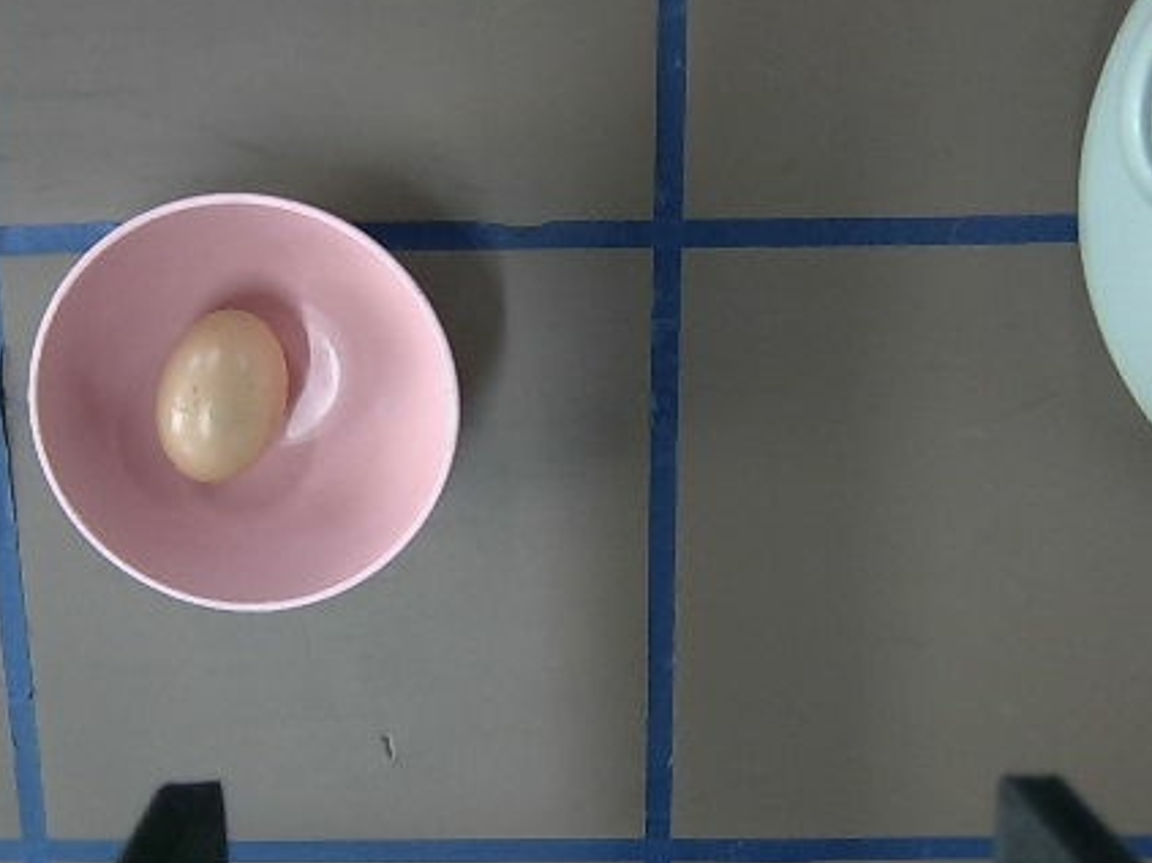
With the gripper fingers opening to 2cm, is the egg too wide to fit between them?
Yes
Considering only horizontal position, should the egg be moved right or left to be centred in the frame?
Right
